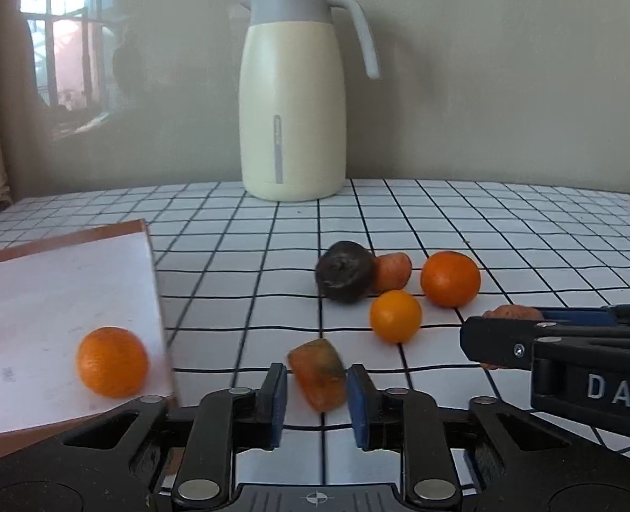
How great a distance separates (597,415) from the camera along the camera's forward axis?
0.071 meters

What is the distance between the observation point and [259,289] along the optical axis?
0.298 m

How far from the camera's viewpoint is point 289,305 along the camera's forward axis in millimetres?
276

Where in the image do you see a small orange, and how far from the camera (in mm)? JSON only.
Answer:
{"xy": [395, 315], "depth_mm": 225}

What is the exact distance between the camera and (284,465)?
0.515 ft

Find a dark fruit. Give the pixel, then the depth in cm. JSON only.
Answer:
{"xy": [345, 272], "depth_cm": 26.9}

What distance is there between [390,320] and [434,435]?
0.491 ft

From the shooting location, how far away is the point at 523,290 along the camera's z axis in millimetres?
289

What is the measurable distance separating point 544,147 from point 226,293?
0.571 metres

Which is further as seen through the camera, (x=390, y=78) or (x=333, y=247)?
(x=390, y=78)

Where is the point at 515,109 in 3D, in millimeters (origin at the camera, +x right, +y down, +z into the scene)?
(318, -238, 554)

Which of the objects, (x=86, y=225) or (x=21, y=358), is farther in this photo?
(x=86, y=225)

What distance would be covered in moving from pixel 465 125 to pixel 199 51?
41.7 centimetres

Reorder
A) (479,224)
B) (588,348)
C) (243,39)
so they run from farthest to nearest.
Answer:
(243,39) → (479,224) → (588,348)

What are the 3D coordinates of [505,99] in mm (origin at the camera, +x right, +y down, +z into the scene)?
(299, -251, 549)

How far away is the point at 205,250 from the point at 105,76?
1.340 ft

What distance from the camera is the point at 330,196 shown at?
497 millimetres

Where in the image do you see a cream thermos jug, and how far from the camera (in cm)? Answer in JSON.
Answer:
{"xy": [292, 93], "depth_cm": 42.7}

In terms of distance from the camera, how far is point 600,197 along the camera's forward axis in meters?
0.535

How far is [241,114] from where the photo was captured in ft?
1.507
